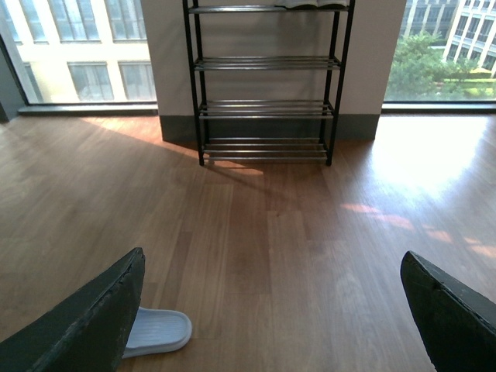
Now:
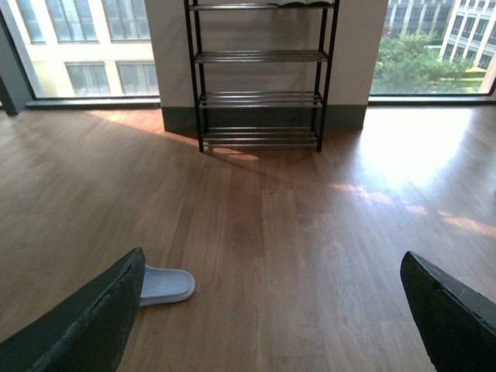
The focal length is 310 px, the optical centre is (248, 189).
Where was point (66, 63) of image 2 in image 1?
[68, 63]
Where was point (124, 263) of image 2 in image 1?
on the gripper
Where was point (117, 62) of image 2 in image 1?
[120, 62]
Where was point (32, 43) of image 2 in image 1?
[34, 42]
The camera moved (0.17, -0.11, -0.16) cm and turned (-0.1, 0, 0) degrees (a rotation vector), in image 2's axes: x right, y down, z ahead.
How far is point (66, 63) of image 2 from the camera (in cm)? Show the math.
In image 1: (68, 63)
Lens distortion: small
Corrected for the turn = (68, 63) rotated by (0.1, 0, 0) degrees = (68, 62)
Disparity in x = 68 - 66 = 2 px, too small to triangulate
Depth ≈ 162.0 cm
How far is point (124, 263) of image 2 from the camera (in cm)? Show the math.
In image 1: it moves with the camera, so can't triangulate
Depth ≈ 8.7 cm
